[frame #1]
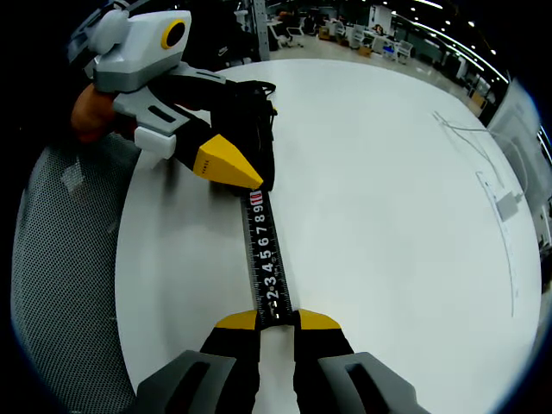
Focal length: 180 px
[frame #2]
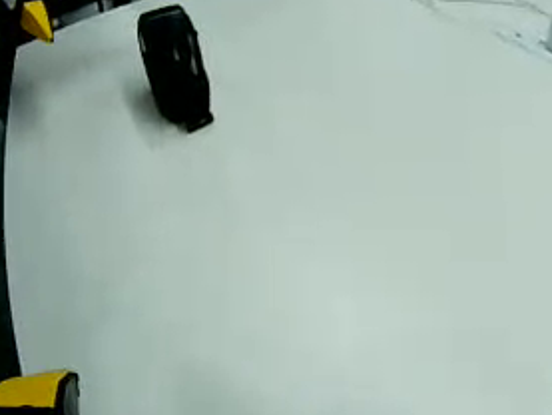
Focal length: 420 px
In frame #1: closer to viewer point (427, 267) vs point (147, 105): point (147, 105)
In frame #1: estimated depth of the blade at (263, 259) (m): 0.117
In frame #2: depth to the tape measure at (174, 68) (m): 0.317
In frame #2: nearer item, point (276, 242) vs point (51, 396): point (51, 396)
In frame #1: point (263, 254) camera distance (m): 0.118
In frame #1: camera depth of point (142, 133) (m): 0.087
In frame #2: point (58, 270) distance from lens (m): 0.241
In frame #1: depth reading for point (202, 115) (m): 0.233
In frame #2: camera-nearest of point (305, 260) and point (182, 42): point (305, 260)
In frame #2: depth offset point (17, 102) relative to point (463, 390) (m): 0.224
